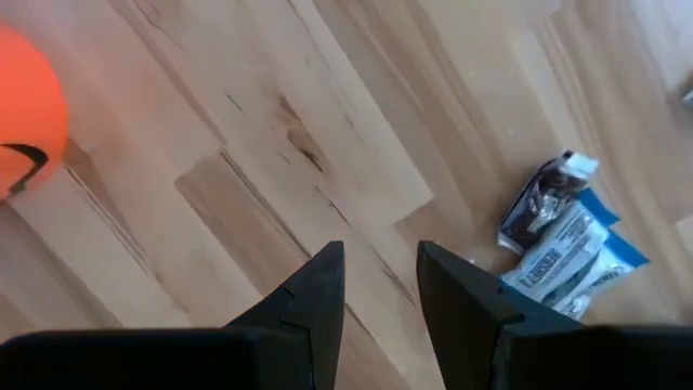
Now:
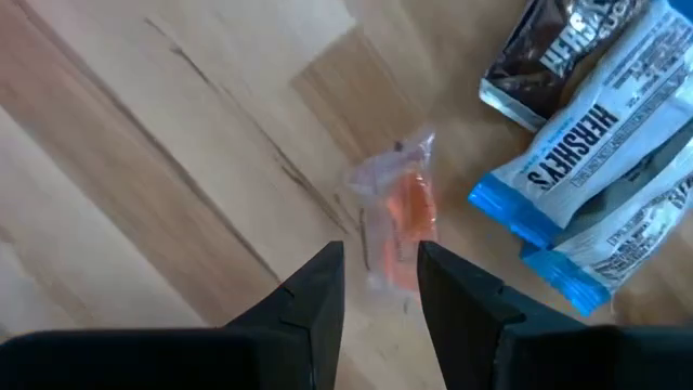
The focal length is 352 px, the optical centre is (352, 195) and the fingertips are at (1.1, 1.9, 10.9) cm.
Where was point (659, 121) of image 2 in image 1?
[580, 258]
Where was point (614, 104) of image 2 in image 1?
[560, 248]
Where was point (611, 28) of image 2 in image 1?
[556, 214]
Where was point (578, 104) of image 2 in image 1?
[544, 247]
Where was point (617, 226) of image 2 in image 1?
[562, 307]
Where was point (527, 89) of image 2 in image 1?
[519, 236]
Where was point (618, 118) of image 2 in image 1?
[562, 255]
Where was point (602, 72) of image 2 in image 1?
[554, 232]
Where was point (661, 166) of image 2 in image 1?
[581, 278]
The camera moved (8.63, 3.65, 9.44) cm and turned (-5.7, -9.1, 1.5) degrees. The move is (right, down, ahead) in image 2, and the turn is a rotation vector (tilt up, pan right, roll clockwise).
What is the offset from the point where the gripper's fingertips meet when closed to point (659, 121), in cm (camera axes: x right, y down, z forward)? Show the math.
Match in image 1: (580, 258)
Lens distortion: small
Corrected for the turn = (580, 258) rotated by (5.7, 9.1, -1.5) degrees = (667, 221)
Parallax in y = 221 - 121 = 100 px
Pixels from centre = 221 - 195 = 26 px
Depth = (focal length · move down - pixels from centre · move ahead) / parallax = (352 · 3.65 - 26 · 9.44) / 100 = (1284.8 - 245.44) / 100 = 1039.36 / 100 = 10.4 cm
Right of the camera = (x - centre x) · depth / focal length = (659 - 352) · 10.4 / 352 = 9.1 cm
Down from the camera = (y - centre y) · depth / focal length = (121 - 195) · 10.4 / 352 = -2.2 cm
Offset = (right, down, depth) - fingertips = (9.1, -2.2, 10.4) - (1.1, 1.9, 10.9) = (8.0, -4.1, -0.5) cm
Between the fingers? no
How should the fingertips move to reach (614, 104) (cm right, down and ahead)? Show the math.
Match in image 1: (560, 248)
Lens distortion: small
Corrected for the turn = (560, 248) rotated by (5.7, 9.1, -1.5) degrees = (642, 210)
Parallax in y = 210 - 104 = 106 px
Pixels from centre = 210 - 195 = 15 px
Depth = (focal length · move down - pixels from centre · move ahead) / parallax = (352 · 3.65 - 15 · 9.44) / 106 = (1284.8 - 141.6) / 106 = 1143.2 / 106 = 10.8 cm
Right of the camera = (x - centre x) · depth / focal length = (614 - 352) · 10.8 / 352 = 8.0 cm
Down from the camera = (y - centre y) · depth / focal length = (104 - 195) · 10.8 / 352 = -2.8 cm
Offset = (right, down, depth) - fingertips = (8.0, -2.8, 10.8) - (1.1, 1.9, 10.9) = (6.9, -4.7, -0.1) cm
Between the fingers? no
